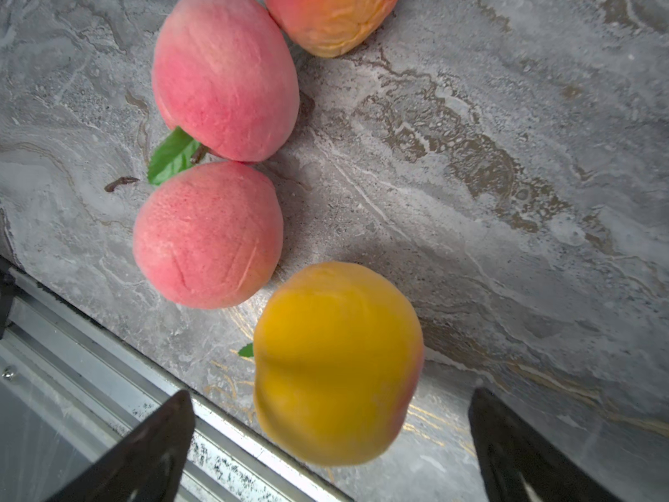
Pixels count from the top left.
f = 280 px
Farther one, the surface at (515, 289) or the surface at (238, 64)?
surface at (515, 289)
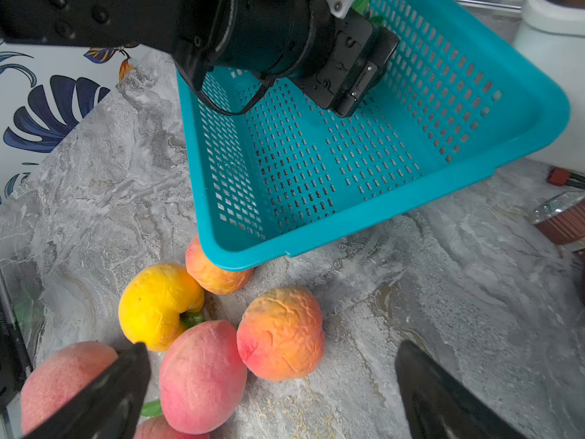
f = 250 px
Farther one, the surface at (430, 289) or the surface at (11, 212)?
surface at (11, 212)
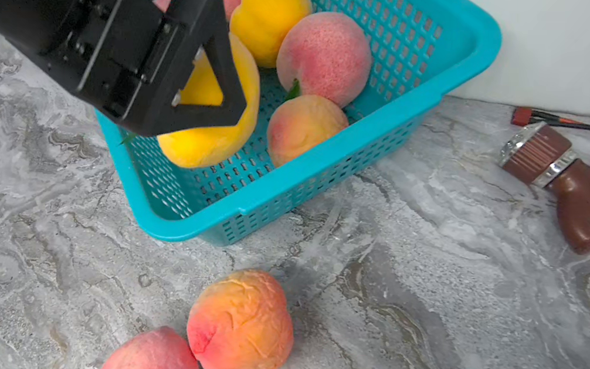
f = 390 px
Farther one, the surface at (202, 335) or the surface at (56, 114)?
surface at (56, 114)
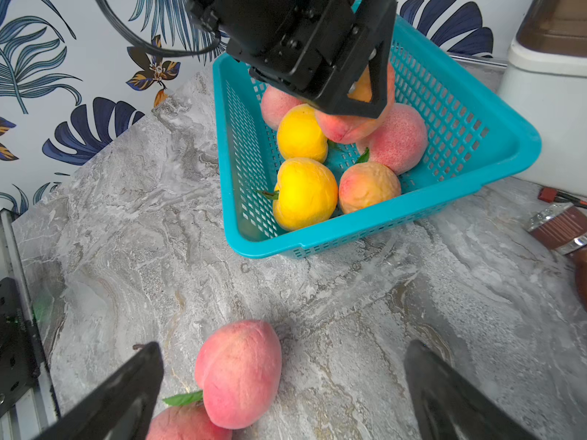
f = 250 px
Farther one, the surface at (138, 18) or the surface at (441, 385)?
surface at (138, 18)
